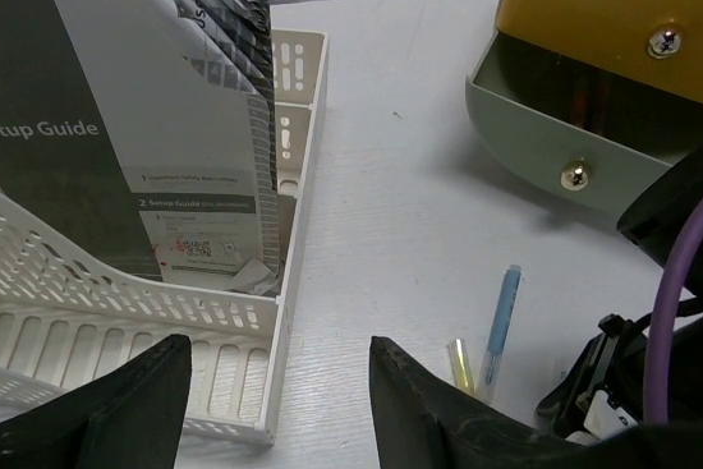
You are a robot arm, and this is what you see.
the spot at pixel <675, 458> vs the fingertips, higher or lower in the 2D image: lower
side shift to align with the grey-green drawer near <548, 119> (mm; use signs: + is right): 192
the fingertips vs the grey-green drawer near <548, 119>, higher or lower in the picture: lower
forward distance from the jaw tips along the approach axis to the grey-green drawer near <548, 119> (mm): 253
